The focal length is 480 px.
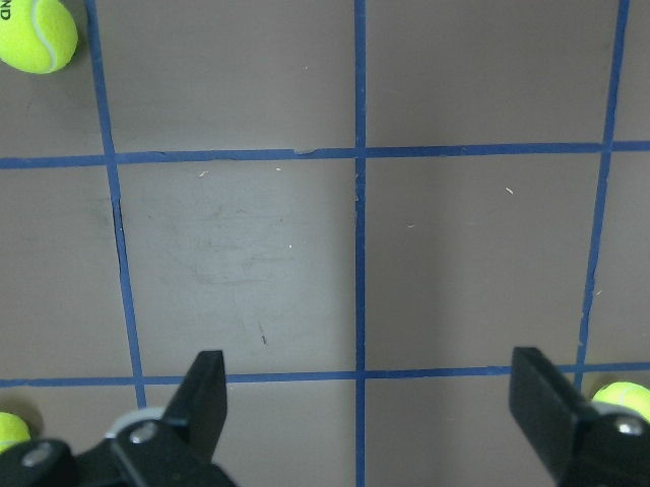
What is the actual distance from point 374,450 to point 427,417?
72 mm

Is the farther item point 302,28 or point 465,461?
point 465,461

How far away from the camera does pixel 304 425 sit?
52.9cm

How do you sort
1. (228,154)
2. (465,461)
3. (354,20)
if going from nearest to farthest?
(354,20), (228,154), (465,461)

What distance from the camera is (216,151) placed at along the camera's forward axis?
0.452 m

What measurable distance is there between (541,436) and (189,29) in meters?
0.427

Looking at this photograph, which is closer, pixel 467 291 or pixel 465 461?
pixel 467 291

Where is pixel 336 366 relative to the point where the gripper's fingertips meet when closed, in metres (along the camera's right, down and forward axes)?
(-0.008, 0.096, 0.352)

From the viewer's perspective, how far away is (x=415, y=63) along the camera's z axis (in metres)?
0.435

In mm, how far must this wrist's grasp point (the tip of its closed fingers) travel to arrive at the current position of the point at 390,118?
330

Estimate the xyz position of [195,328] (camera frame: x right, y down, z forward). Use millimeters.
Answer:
(-145, 91, 497)

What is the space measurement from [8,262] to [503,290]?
50.4 cm

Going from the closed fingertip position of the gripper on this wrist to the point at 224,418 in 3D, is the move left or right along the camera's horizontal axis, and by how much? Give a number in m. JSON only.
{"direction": "left", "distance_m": 0.044}

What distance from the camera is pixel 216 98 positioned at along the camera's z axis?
0.440m

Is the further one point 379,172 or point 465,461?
point 465,461

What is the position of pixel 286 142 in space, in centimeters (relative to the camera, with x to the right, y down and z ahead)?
(-4.4, -9.4, 45.1)

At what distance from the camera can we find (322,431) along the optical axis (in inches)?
20.93

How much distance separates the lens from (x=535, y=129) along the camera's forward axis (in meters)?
0.452

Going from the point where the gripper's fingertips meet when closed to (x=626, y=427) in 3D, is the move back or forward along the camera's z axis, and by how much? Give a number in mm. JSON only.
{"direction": "back", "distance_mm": 62}

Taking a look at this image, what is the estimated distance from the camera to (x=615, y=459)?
0.088 m

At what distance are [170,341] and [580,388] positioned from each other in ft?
1.475

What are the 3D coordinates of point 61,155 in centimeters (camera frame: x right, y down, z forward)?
(-25.8, -8.2, 45.0)

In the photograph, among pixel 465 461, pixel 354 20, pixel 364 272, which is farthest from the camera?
pixel 465 461

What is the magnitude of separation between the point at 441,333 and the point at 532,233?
0.139 m

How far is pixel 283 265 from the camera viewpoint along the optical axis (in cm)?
48.2

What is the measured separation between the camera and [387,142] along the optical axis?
453 mm

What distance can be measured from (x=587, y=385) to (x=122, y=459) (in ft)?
1.807
